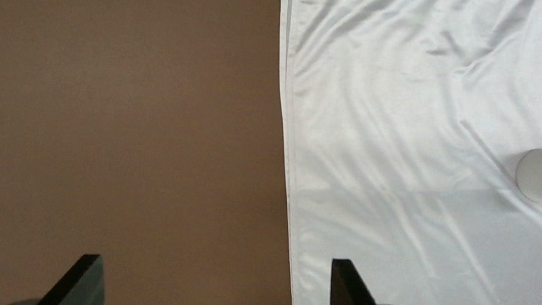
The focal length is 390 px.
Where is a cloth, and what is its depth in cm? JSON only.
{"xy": [399, 116], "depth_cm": 61.9}
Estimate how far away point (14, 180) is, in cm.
61.0
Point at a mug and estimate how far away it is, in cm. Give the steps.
Position in the image: (541, 176)
Edge pixels: (537, 149), (537, 203)
Size in pixels = 203 − 149 = 54 px
Real size ≈ 8.6 cm
Depth = focal length × real size / size in pixels = 390 × 8.6 / 54 = 62.1 cm
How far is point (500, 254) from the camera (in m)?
0.637
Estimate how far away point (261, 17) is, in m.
0.606
